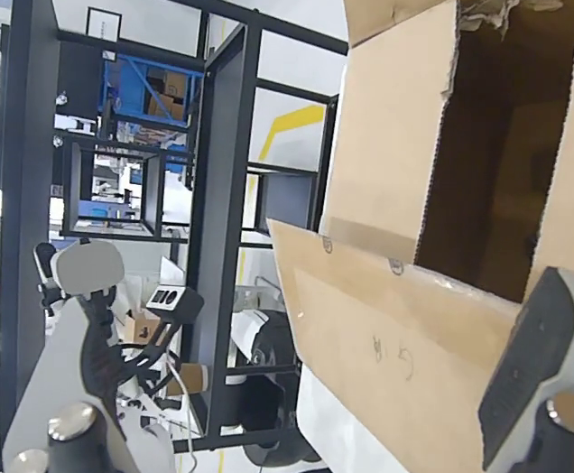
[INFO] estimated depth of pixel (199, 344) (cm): 94
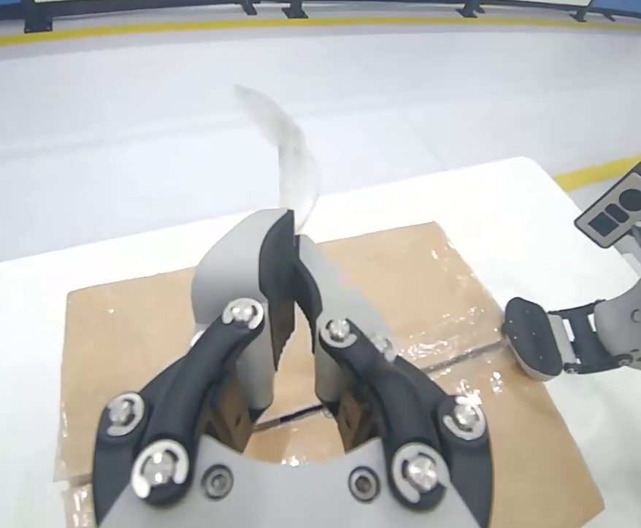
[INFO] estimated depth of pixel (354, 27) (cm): 219
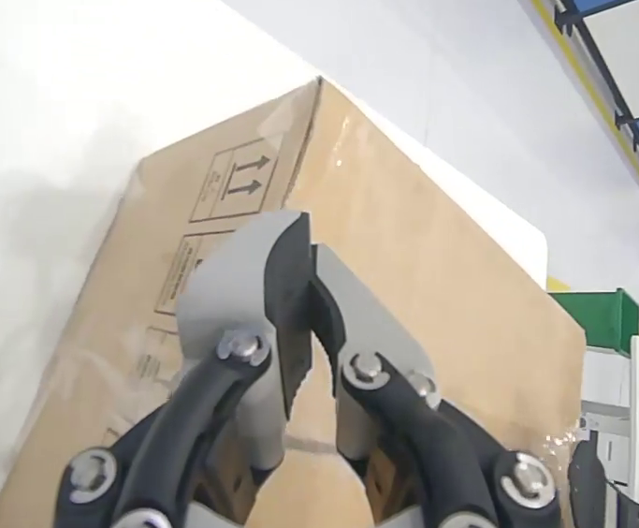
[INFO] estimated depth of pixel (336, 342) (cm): 10
